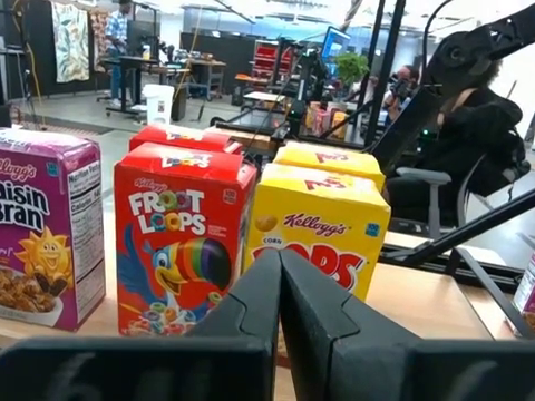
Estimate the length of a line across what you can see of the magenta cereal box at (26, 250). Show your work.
Physical size ≈ 12.3 cm
Edge pixels: (22, 131), (29, 322)
Apparent size = √((29 - 22)² + (322 - 131)²) = 191 px
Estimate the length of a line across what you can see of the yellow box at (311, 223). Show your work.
Physical size ≈ 7.4 cm
Edge pixels: (253, 207), (383, 244)
Apparent size = √((383 - 253)² + (244 - 207)²) = 135 px
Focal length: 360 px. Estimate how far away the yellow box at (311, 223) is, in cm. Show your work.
Depth = focal length × physical size / apparent size = 360 × 7.4 / 135 = 19.7 cm
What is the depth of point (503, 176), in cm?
186.4
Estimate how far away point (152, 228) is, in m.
0.21
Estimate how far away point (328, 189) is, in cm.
19.6
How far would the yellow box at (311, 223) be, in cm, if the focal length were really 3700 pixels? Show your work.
Depth = focal length × physical size / apparent size = 3700 × 7.4 / 135 = 202.8 cm
